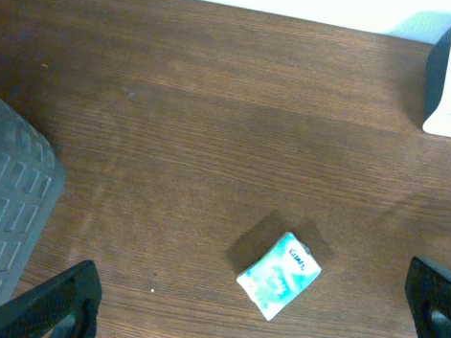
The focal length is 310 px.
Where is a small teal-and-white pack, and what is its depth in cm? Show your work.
Position in the image: (281, 275)
Endpoints: (252, 300), (307, 249)
Span in pixels = sqrt((307 - 252)^2 + (300 - 249)^2) = 75 px
True span ≈ 7.7 cm
Distance = focal length * true span / span in pixels = 310 * 7.7 / 75 = 31.8 cm
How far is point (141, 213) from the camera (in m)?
0.359
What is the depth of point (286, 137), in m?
0.395
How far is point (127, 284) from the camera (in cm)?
33.6
